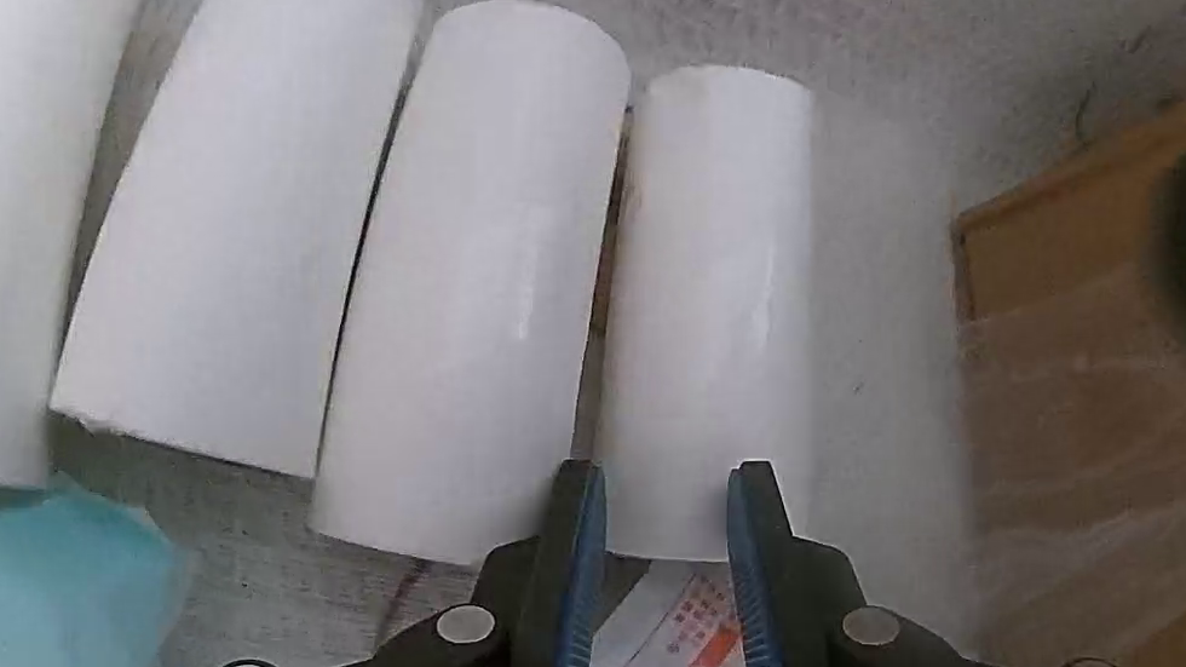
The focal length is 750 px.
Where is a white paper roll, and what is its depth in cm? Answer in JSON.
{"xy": [448, 431], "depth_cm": 10.1}
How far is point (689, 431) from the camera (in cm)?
11.7
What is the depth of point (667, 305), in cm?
12.4
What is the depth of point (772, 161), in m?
0.13
